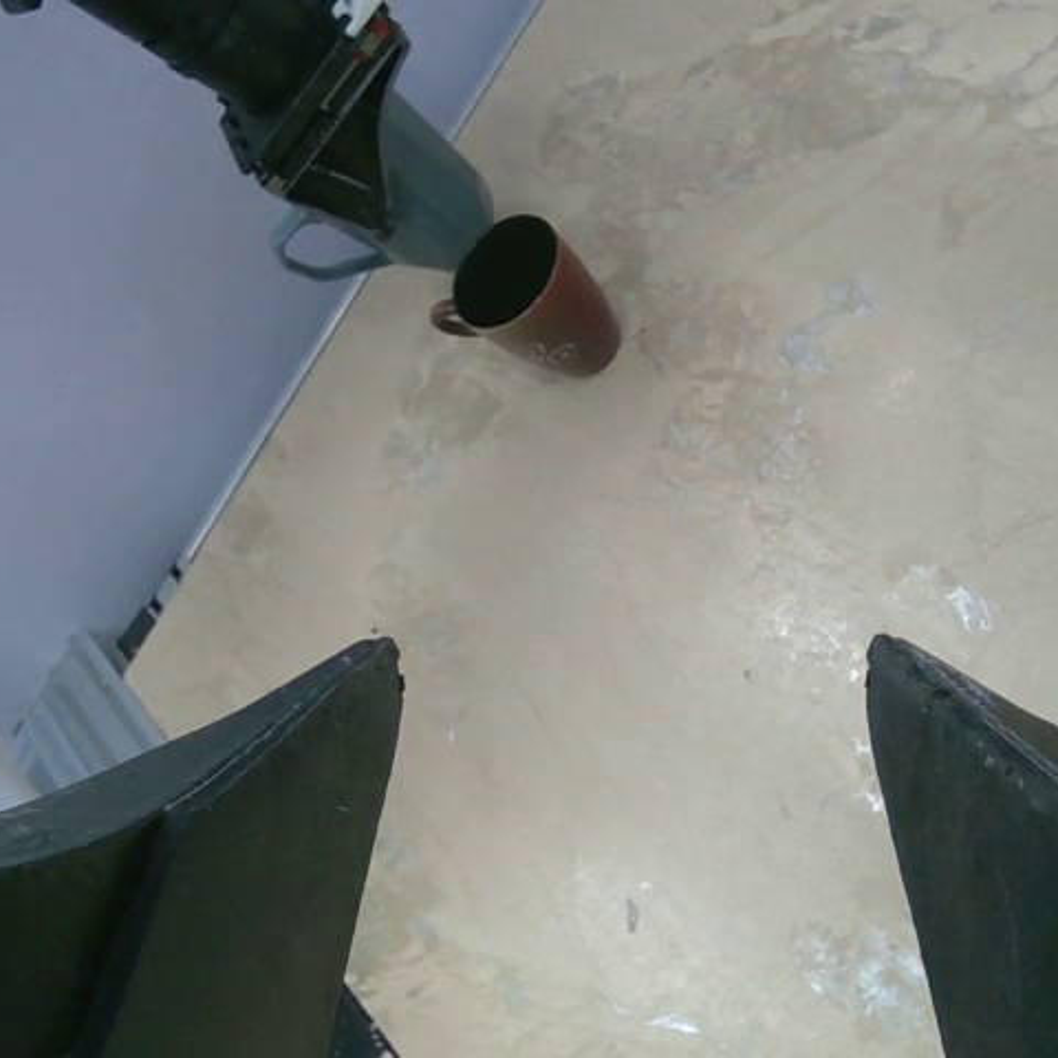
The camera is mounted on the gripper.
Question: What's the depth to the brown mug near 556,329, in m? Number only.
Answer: 0.504

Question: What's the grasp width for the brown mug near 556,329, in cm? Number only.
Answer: 8.7

